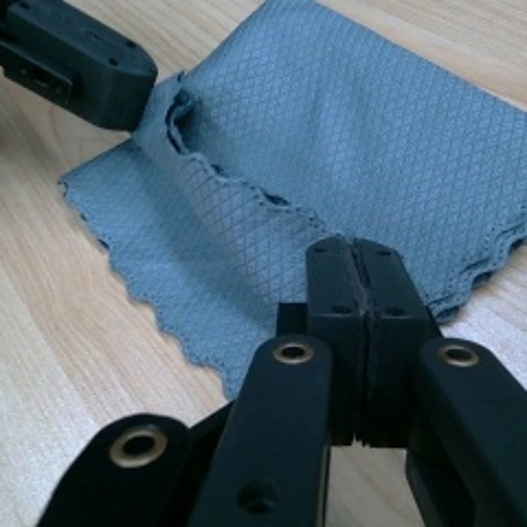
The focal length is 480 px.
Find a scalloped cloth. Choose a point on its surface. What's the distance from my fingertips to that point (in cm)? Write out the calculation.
Where the fingertips would meet: at (346, 291), depth ≈ 11.2 cm
Scalloped cloth: at (317, 137), depth ≈ 14.5 cm
Ahead = object depth - fingertip depth = 14.5 - 11.2 = 3.3 cm
Right of the fingertips ≈ -0.6 cm
Down from the fingertips ≈ -4.5 cm
Total distance = √(ahead² + right² + down²) = √(3.3² + (-0.6)² + (-4.5)²) = 5.6 cm
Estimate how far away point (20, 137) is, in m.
0.19
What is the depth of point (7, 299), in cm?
14.2
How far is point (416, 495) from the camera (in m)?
0.07
